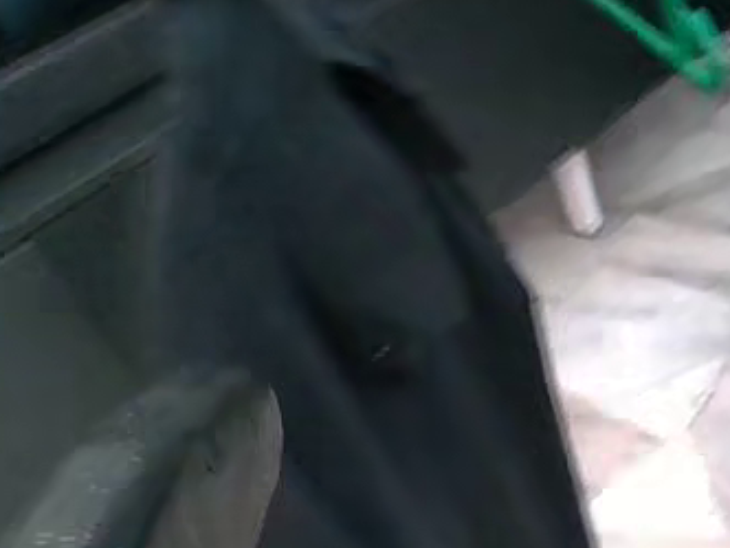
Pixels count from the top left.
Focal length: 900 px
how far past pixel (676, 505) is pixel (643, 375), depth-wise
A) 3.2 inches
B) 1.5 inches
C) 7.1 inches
C) 7.1 inches
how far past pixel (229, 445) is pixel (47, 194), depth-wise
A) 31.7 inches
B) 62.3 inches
A) 31.7 inches
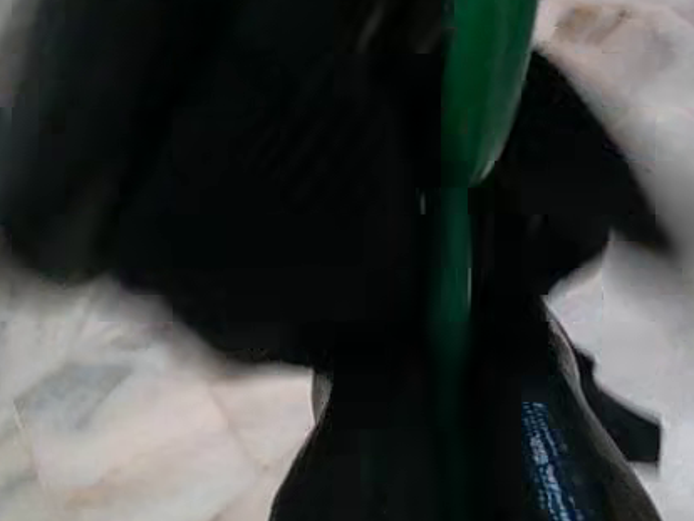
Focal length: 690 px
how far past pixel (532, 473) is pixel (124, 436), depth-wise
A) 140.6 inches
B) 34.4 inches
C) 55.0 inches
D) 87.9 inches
B) 34.4 inches
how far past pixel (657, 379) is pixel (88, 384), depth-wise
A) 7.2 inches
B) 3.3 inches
A) 7.2 inches
